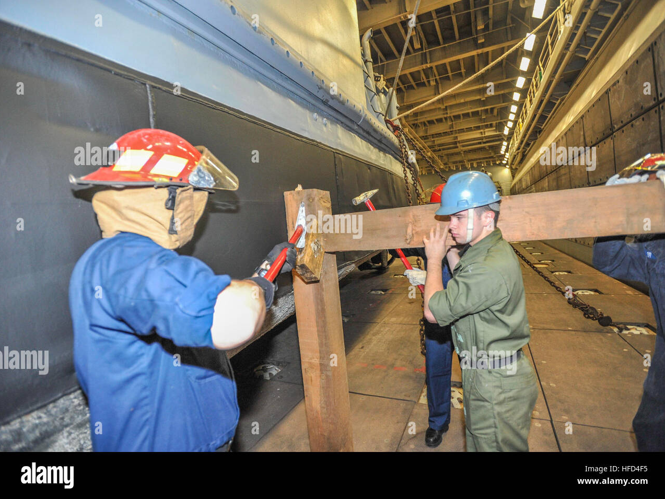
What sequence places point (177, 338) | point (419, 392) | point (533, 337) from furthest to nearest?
point (533, 337) > point (419, 392) > point (177, 338)

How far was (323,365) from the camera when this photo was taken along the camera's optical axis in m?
1.89

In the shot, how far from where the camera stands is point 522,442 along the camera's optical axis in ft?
5.28

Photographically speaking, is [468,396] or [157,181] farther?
[468,396]

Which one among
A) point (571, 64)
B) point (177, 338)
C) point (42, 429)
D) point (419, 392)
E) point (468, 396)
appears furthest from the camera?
point (571, 64)

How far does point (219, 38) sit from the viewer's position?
2.07 m

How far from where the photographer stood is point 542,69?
862 cm

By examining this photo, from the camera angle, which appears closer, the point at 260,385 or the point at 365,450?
the point at 365,450

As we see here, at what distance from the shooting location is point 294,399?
10.9ft

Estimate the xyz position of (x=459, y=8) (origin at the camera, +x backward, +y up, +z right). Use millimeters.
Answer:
(-7736, 5801, 3066)

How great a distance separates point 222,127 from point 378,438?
8.51ft

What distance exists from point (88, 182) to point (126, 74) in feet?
2.37

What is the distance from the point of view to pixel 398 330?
4.91 metres

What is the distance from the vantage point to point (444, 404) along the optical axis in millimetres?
2553

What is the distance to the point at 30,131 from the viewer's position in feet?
3.64

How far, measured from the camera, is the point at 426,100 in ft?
42.4

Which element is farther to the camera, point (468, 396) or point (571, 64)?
point (571, 64)

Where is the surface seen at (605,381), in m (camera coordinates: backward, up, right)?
(-3.05, -1.25, 2.59)

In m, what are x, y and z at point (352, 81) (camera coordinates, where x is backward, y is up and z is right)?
(-4.51, 2.35, 0.29)

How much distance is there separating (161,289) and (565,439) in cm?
297

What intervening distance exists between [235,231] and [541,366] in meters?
3.48

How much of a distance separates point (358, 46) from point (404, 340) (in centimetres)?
440

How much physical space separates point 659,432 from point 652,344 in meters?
2.82
